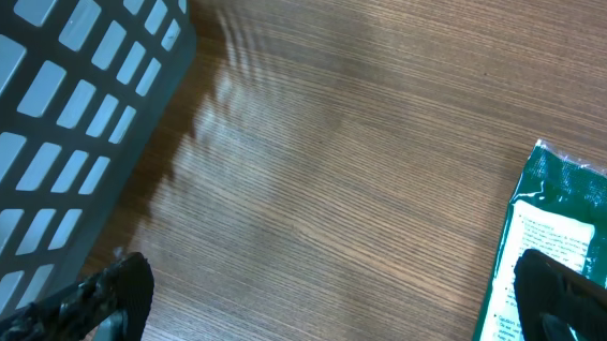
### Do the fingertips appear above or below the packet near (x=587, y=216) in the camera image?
below

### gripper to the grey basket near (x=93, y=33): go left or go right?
left

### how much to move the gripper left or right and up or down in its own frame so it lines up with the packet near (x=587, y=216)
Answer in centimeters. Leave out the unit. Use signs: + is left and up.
-17.2, -7.2

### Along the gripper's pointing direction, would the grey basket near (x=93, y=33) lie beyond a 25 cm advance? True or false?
false

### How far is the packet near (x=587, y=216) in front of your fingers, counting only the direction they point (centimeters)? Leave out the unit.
12.0

